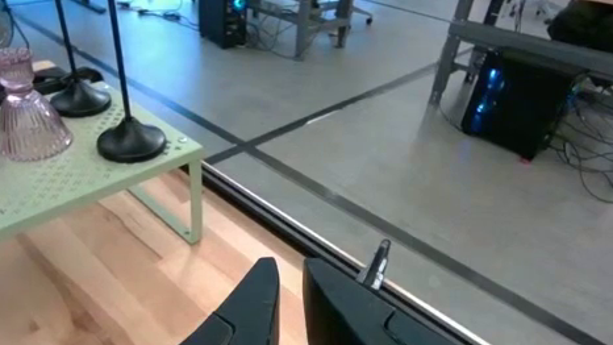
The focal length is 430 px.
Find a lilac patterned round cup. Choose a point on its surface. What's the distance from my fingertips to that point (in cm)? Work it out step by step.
Where the fingertips would meet: pixel (299, 282), depth ≈ 10.9 cm
Lilac patterned round cup: pixel (33, 133), depth ≈ 39.8 cm
Ahead = object depth − fingertip depth = 39.8 − 10.9 = 28.9 cm
Right of the fingertips ≈ -22.0 cm
Down from the fingertips ≈ -8.9 cm
Straight-line distance = √(ahead² + right² + down²) = √(28.9² + (-22.0)² + (-8.9)²) = 37.4 cm
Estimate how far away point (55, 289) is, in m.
0.456
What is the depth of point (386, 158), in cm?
233.3
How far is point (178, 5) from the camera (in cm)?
433.1
